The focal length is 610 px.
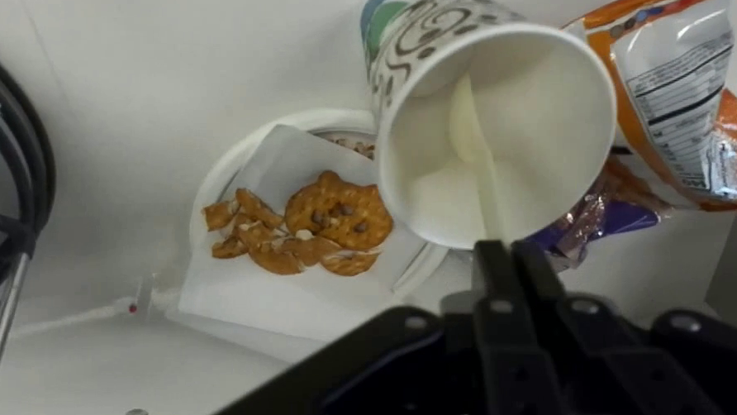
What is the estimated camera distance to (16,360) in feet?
1.191

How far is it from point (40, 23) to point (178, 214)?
11.1 centimetres

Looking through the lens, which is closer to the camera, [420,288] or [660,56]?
[660,56]

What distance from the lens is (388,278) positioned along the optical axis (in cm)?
37.1

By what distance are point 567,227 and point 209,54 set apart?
206mm

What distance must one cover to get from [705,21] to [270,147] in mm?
206

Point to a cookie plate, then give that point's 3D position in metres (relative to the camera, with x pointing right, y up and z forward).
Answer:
(208,187), at (-0.080, 0.010, 0.308)

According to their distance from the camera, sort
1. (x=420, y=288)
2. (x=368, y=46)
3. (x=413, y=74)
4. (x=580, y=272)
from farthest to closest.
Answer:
(x=580, y=272), (x=420, y=288), (x=368, y=46), (x=413, y=74)

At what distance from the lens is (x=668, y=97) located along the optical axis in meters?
0.276

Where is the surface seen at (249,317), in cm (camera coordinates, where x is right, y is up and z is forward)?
(-6.5, -6.0, 33.5)

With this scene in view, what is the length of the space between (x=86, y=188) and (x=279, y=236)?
9.7 cm

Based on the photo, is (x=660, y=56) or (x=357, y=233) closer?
(x=660, y=56)

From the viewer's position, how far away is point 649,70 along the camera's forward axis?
27.4cm

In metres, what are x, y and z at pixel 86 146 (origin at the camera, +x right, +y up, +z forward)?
(-0.133, 0.029, 0.295)

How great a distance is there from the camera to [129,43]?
10.72 inches

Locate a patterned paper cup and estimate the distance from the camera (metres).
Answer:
[407,49], 0.206 metres

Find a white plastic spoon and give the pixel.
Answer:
(466, 123)

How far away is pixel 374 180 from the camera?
0.328 metres

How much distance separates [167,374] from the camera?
0.395 meters

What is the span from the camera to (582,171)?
0.732 feet
